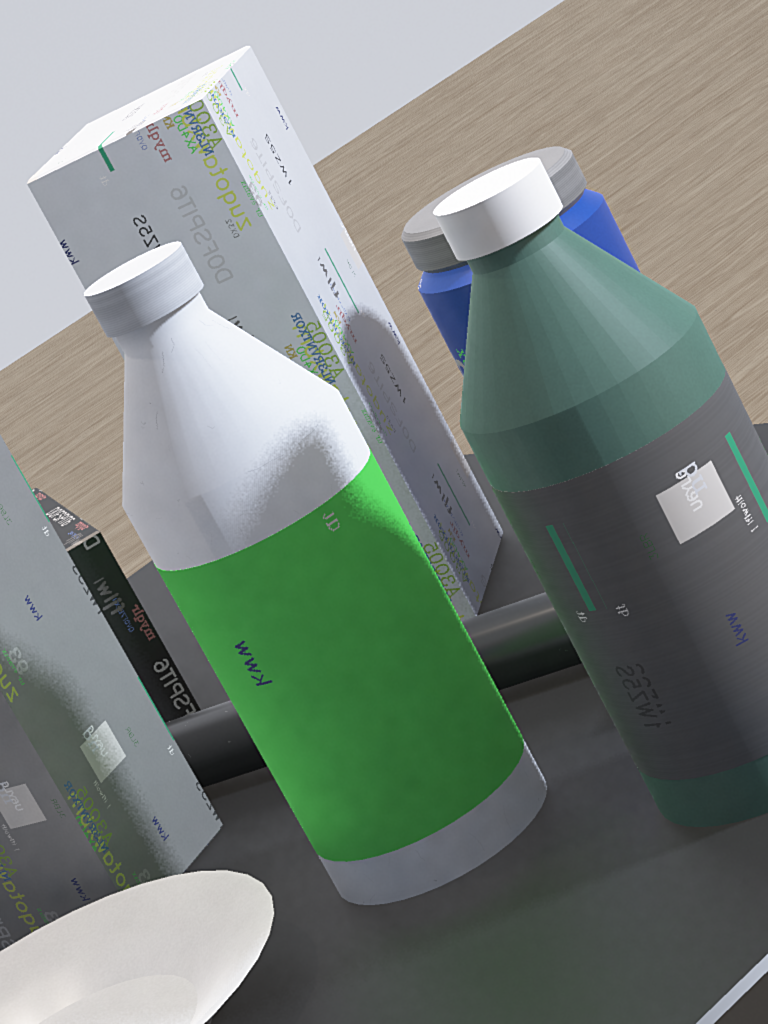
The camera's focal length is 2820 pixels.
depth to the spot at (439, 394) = 155.8 in
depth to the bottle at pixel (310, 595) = 29.9 in
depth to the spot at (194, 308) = 30.0 in
